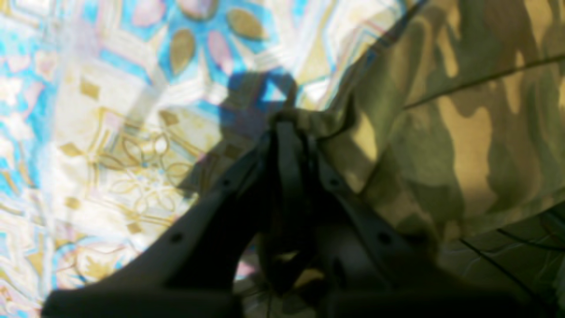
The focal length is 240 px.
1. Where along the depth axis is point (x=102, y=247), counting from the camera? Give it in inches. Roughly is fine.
6 inches
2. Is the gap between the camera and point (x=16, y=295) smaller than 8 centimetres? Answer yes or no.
no
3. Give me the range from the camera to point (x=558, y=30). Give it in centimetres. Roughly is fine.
11 centimetres
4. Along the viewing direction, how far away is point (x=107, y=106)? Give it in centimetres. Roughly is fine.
11 centimetres
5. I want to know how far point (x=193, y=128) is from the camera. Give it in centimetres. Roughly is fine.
12 centimetres
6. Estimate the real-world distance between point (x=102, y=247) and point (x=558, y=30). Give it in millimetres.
265 millimetres
